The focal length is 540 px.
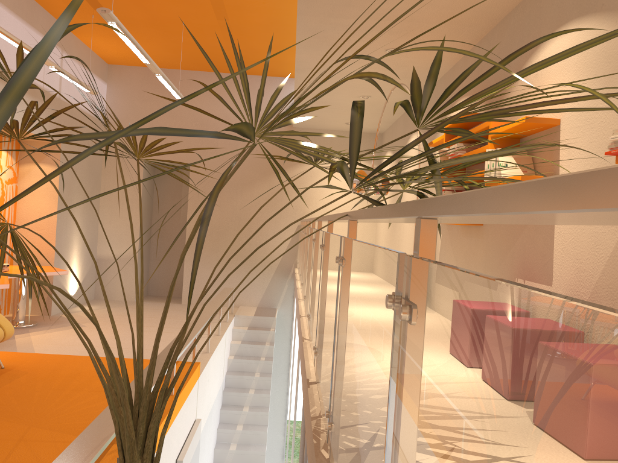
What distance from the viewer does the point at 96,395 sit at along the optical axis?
14.2 feet

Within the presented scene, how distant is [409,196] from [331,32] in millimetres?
3018

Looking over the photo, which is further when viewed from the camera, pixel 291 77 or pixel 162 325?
pixel 291 77

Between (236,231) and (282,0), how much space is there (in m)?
4.56

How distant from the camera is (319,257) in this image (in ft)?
9.92

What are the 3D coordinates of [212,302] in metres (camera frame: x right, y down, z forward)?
(-1.36, 0.99, 7.51)

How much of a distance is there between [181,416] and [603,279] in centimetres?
347

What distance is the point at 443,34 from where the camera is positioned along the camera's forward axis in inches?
187

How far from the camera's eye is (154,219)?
1067cm

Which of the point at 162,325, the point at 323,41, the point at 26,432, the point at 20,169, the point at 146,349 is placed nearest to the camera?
the point at 162,325

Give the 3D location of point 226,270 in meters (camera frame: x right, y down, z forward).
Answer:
(-1.52, 0.72, 9.89)

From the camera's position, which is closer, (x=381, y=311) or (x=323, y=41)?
(x=381, y=311)

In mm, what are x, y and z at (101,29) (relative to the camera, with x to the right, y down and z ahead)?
(-3060, -2980, 7877)

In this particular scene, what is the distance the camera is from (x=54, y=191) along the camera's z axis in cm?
801

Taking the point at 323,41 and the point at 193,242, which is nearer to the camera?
the point at 323,41

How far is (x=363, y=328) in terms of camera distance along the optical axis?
1.21 metres

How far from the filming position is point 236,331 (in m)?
8.76

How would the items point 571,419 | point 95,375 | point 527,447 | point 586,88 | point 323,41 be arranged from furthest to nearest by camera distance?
point 323,41 → point 95,375 → point 586,88 → point 527,447 → point 571,419

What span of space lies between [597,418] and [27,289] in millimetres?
8912

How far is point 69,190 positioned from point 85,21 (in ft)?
8.39

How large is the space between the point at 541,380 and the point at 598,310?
9cm

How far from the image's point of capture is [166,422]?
1820 mm

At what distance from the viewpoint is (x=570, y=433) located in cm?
33
